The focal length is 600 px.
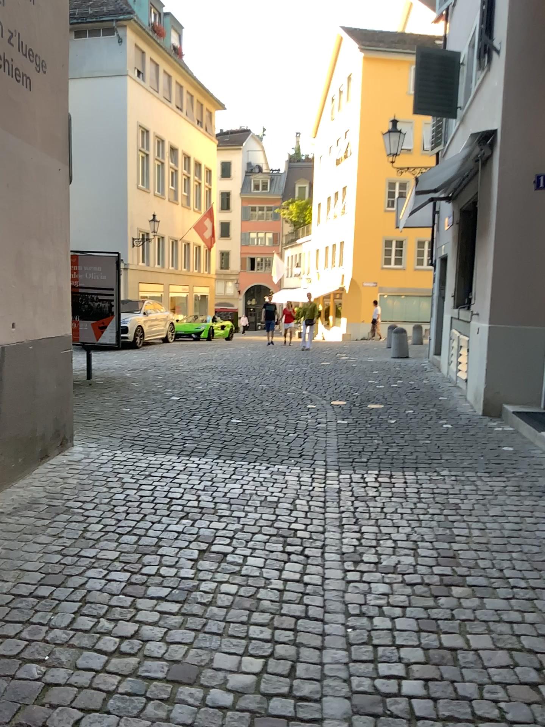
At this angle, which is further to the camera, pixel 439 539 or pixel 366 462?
pixel 366 462

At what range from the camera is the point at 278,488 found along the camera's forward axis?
4.14 meters

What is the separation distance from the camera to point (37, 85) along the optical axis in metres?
4.00

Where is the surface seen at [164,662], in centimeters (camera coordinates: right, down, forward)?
(-38, 108, 213)

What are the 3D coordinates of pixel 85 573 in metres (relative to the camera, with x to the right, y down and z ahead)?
(-0.84, 0.99, 2.73)

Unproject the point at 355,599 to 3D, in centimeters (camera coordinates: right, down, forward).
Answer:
(37, 107, 266)

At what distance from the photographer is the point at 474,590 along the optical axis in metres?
2.72

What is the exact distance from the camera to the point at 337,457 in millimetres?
4949

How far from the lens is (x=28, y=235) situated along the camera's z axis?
155 inches

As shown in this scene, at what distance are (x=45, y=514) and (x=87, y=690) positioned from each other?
162 centimetres

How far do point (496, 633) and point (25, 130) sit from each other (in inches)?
151

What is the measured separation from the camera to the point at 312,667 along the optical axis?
2.16 m

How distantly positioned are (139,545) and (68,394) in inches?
80.5

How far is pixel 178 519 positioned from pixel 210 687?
1.48 m

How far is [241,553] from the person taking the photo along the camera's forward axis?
3.06m

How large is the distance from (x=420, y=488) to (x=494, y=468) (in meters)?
0.84

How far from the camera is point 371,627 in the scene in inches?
95.7

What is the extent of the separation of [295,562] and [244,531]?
17.4 inches

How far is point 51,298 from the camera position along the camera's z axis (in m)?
4.23
